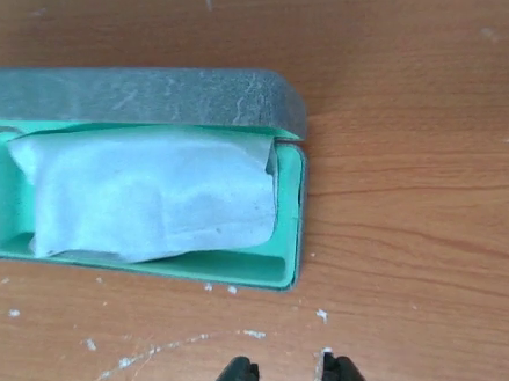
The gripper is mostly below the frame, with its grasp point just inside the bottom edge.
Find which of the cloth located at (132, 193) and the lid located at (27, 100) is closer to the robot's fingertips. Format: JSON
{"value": "lid"}
